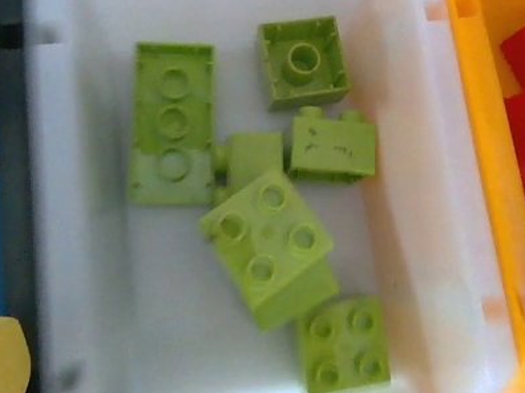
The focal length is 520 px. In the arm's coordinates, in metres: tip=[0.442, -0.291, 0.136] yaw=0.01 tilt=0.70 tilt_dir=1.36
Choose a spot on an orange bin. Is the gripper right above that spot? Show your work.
Orange bin: pixel (485, 93)
Going straight down, the gripper lands at: (232, 303)
Offset right in the picture: about 0.067 m
Offset up in the picture: about 0.062 m
Picture right, in the arm's axes = (cos(yaw), sin(yaw)) = (cos(0.01), sin(0.01)) = (1.000, 0.010)
Picture up, in the arm's axes = (-sin(yaw), cos(yaw)) = (-0.010, 1.000)
Move = offset right * picture right + offset up * picture up = 0.067 * (1.000, 0.010) + 0.062 * (-0.010, 1.000) = (0.066, 0.063) m
Goal = tip + move = (0.442, -0.291) + (0.066, 0.063) = (0.508, -0.228) m
Distance to move = sqrt(0.066^2 + 0.063^2) = 0.091 m
Lined up (within 0.02 m)? 0.091 >= 0.02, so no
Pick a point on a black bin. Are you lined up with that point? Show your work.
Black bin: pixel (9, 28)
Going straight down, the gripper lands at: (232, 303)
Offset right in the picture: about -0.067 m
Offset up in the picture: about 0.077 m
Picture right, in the arm's axes = (cos(yaw), sin(yaw)) = (cos(0.01), sin(0.01)) = (1.000, 0.010)
Picture up, in the arm's axes = (-sin(yaw), cos(yaw)) = (-0.010, 1.000)
Move = offset right * picture right + offset up * picture up = -0.067 * (1.000, 0.010) + 0.077 * (-0.010, 1.000) = (-0.068, 0.076) m
Goal = tip + move = (0.442, -0.291) + (-0.068, 0.076) = (0.374, -0.215) m
Distance to move = sqrt((-0.068)^2 + 0.076^2) = 0.102 m
Lined up (within 0.02 m)? 0.102 >= 0.02, so no
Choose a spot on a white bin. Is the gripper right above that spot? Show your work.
White bin: pixel (424, 28)
Going straight down, the gripper lands at: (232, 303)
Offset right in the picture: about 0.050 m
Offset up in the picture: about 0.083 m
Picture right, in the arm's axes = (cos(yaw), sin(yaw)) = (cos(0.01), sin(0.01)) = (1.000, 0.010)
Picture up, in the arm's axes = (-sin(yaw), cos(yaw)) = (-0.010, 1.000)
Move = offset right * picture right + offset up * picture up = 0.050 * (1.000, 0.010) + 0.083 * (-0.010, 1.000) = (0.049, 0.084) m
Goal = tip + move = (0.442, -0.291) + (0.049, 0.084) = (0.491, -0.207) m
Distance to move = sqrt(0.049^2 + 0.084^2) = 0.097 m
Lined up (within 0.02 m)? 0.097 >= 0.02, so no
